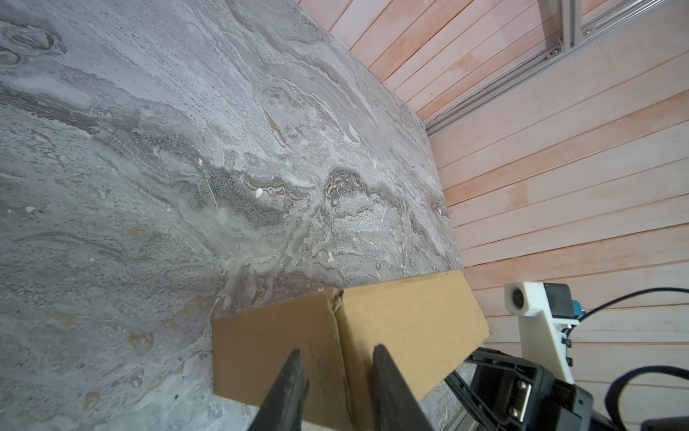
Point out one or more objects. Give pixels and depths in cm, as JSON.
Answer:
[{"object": "paper box", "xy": [410, 317], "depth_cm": 11.7}]

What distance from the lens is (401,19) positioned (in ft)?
1.675

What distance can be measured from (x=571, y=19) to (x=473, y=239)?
52.1cm

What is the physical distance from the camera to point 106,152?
183 millimetres

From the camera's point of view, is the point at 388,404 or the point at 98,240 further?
the point at 98,240

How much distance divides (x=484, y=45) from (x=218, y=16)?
2.051 feet

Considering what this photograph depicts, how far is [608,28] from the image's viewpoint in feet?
1.845

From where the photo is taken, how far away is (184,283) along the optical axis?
194 mm

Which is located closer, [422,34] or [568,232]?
[422,34]

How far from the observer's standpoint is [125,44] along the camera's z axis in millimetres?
213

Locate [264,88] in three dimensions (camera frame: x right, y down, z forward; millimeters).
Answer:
(-97, -166, 321)

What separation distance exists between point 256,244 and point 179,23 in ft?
0.775

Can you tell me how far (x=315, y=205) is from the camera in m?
0.328

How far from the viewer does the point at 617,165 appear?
54.7 centimetres

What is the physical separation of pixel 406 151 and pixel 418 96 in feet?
0.707

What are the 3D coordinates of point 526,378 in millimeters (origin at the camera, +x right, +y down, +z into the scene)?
(157, 120, 200)

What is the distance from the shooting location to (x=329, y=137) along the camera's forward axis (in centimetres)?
39.4

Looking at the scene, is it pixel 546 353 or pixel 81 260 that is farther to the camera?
pixel 546 353
